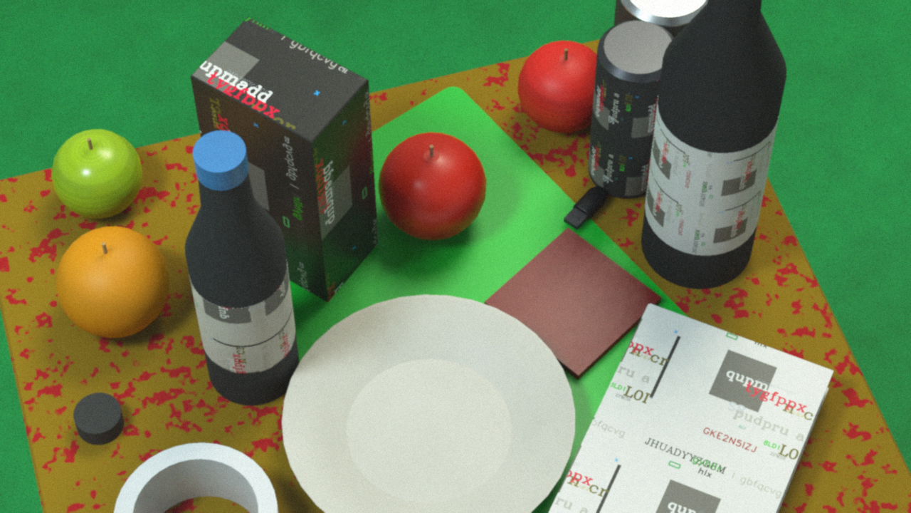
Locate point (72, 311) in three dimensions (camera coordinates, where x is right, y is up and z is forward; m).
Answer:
(-0.247, -0.035, 1.338)

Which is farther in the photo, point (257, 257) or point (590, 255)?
point (590, 255)

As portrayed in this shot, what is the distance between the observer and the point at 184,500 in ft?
4.28

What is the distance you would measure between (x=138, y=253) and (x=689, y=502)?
38.7cm

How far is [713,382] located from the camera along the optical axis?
1.32m

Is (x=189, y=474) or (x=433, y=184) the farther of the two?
(x=433, y=184)

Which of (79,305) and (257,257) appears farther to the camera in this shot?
(79,305)

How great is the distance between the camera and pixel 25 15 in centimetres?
276.6

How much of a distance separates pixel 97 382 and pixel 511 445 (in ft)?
0.90

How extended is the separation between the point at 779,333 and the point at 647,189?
0.427 ft

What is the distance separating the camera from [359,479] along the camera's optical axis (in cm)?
130.5

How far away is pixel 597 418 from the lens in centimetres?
131.1

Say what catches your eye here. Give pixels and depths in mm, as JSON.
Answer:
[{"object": "bottle", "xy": [239, 278], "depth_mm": 1227}, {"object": "tile", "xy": [575, 301], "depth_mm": 1380}]

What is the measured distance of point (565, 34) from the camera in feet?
9.00

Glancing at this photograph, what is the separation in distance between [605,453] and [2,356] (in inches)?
52.13

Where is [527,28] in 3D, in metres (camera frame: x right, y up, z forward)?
(0.095, 0.303, 2.749)

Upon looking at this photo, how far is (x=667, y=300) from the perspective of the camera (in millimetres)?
1389

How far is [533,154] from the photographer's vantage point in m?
1.46
